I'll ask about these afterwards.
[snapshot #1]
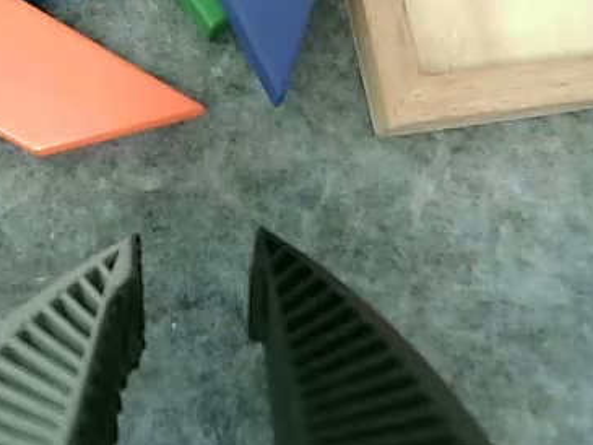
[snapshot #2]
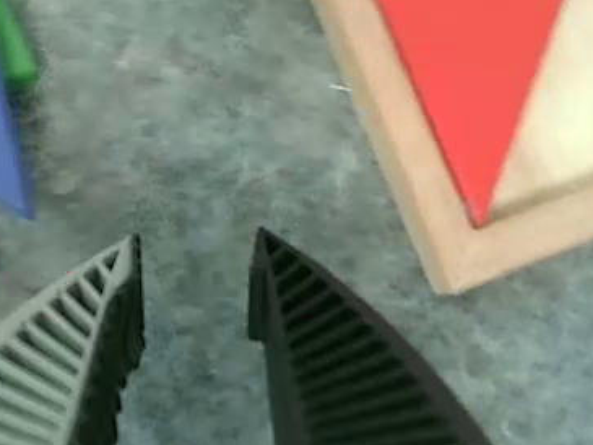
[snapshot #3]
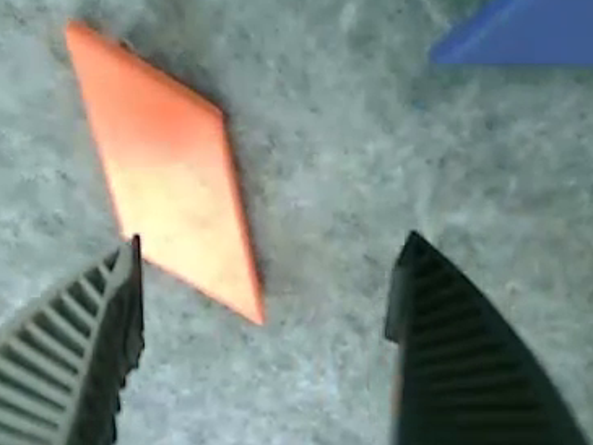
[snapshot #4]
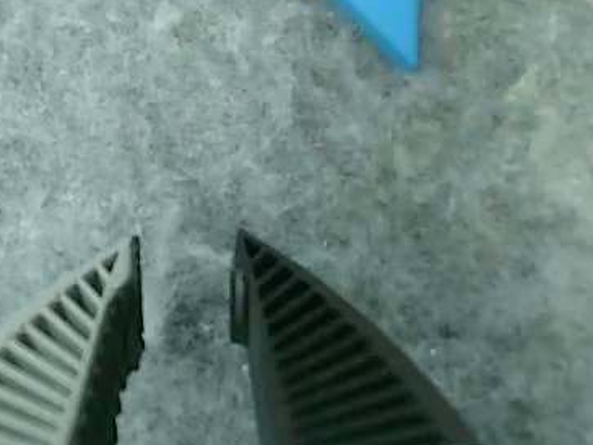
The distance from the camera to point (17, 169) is fourteen centimetres.
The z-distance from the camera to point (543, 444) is fourteen centimetres.
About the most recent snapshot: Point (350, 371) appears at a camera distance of ten centimetres.
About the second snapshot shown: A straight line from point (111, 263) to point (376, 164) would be six centimetres long.
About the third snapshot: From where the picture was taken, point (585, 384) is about eighteen centimetres away.
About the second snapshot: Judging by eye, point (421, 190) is fourteen centimetres from the camera.
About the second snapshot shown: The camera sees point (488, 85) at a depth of fifteen centimetres.
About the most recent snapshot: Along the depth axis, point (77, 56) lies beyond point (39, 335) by five centimetres.
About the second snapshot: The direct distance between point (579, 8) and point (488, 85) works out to three centimetres.
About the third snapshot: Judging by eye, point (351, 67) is fifteen centimetres from the camera.
